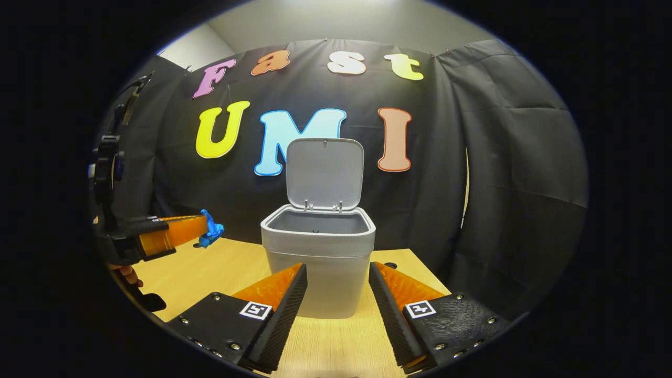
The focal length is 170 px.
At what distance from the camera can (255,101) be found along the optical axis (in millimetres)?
556

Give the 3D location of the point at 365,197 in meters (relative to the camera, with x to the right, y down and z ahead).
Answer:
(0.108, 0.013, 0.652)

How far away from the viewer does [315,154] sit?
0.381m

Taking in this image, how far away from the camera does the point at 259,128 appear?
0.572 metres

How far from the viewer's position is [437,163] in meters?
0.626

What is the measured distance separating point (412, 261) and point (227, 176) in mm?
890

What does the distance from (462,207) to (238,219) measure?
101.8 cm

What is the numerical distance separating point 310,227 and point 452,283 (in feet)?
2.591

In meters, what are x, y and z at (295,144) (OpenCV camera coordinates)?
(-0.100, -0.134, 0.369)

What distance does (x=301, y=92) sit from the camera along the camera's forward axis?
22.04 inches

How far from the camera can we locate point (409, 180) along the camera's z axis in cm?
65.8

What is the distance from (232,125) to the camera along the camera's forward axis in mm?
560

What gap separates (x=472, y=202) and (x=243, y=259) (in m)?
0.977

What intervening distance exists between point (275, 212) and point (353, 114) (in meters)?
0.500

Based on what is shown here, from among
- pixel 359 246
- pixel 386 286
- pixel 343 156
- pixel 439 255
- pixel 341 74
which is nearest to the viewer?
pixel 386 286

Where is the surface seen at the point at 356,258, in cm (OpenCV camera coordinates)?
(2.9, 11.2, 24.1)

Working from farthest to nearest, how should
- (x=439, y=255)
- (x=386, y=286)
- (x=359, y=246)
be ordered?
1. (x=439, y=255)
2. (x=359, y=246)
3. (x=386, y=286)

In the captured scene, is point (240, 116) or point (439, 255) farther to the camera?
point (439, 255)

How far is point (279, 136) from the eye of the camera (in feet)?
1.867

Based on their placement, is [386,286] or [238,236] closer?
[386,286]

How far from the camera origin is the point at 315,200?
424 mm

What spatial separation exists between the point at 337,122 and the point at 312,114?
109 mm

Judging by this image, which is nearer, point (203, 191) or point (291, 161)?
point (291, 161)
